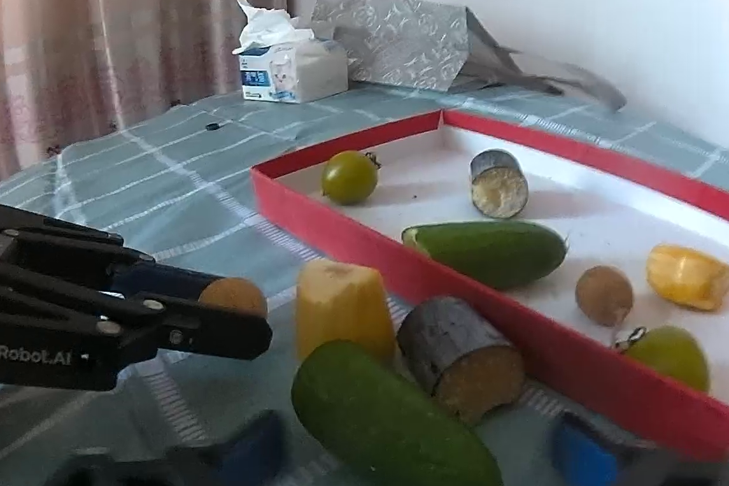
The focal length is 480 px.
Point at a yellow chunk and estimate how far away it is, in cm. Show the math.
Pixel: (342, 300)
Edge pixels: (296, 308), (388, 311)
Size in pixels = sqrt((388 - 296)^2 + (311 - 308)^2) = 92 px
True size ≈ 3.2 cm
Distance = focal length * true size / size in pixels = 480 * 3.2 / 92 = 16.7 cm
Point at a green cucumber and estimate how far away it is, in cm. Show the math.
Pixel: (370, 418)
Edge pixels: (368, 479), (427, 396)
Size in pixels = sqrt((427 - 368)^2 + (479 - 396)^2) = 102 px
True size ≈ 3.1 cm
Distance = focal length * true size / size in pixels = 480 * 3.1 / 102 = 14.6 cm
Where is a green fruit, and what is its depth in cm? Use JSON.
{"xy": [667, 350], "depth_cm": 14.9}
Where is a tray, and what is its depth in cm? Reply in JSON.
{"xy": [614, 206], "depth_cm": 29.8}
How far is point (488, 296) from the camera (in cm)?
16.9
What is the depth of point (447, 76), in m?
0.541
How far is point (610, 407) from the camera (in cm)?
15.5
